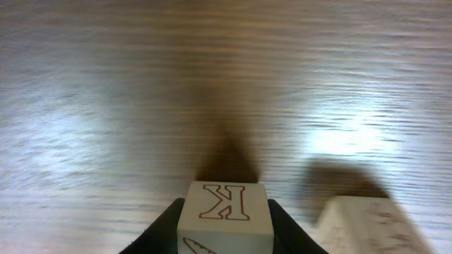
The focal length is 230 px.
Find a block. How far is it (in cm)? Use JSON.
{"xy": [224, 226], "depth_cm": 7.2}
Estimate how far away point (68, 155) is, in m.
0.091
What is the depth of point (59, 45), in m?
0.067
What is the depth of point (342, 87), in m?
0.074
